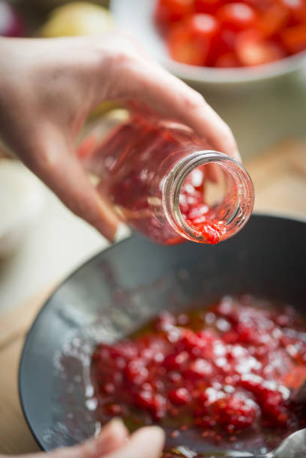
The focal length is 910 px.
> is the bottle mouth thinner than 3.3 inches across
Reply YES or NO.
YES
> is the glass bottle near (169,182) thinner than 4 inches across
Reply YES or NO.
YES
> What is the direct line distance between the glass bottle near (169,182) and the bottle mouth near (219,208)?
1.5 inches
